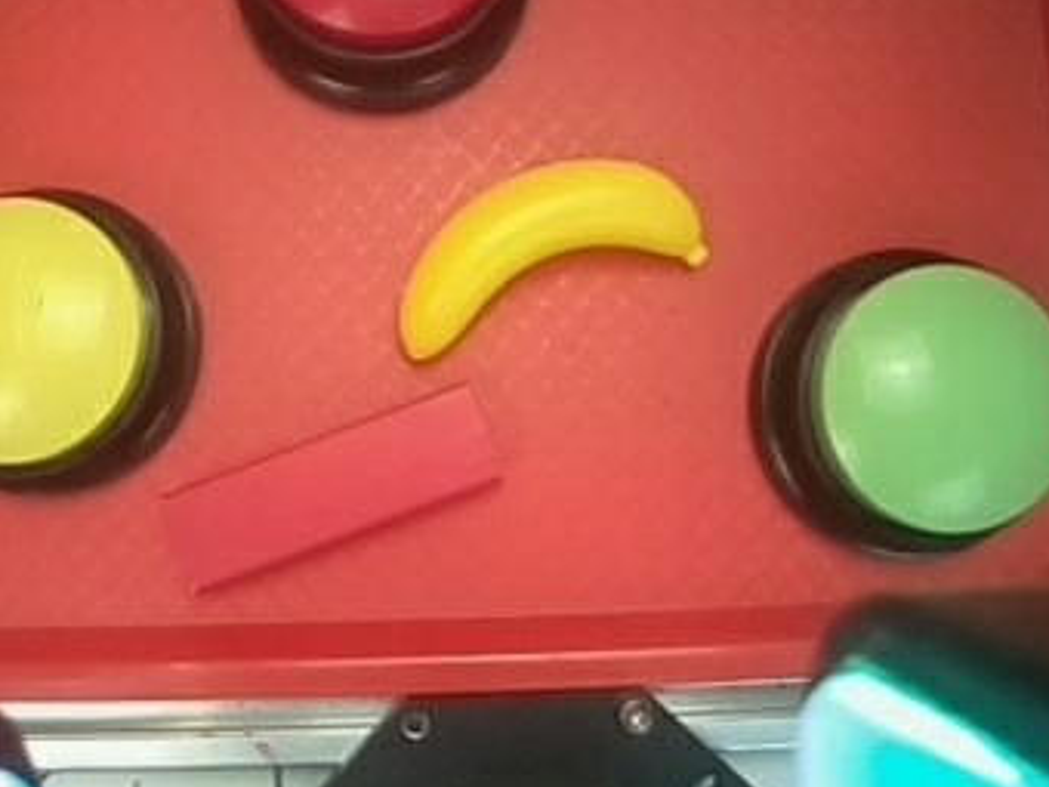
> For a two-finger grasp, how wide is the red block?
27 millimetres
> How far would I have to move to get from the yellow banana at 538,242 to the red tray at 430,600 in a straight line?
103 millimetres
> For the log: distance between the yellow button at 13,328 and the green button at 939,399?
235 millimetres
